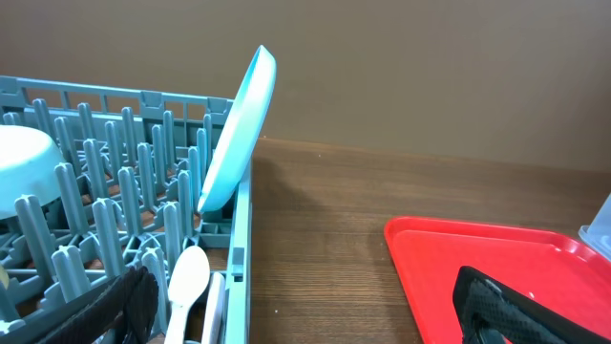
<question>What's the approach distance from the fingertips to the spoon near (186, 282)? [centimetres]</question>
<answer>11.0</answer>
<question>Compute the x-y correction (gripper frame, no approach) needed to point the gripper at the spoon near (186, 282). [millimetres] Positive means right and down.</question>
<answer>-94, 113</answer>
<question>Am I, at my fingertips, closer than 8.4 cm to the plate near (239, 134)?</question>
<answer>nope</answer>
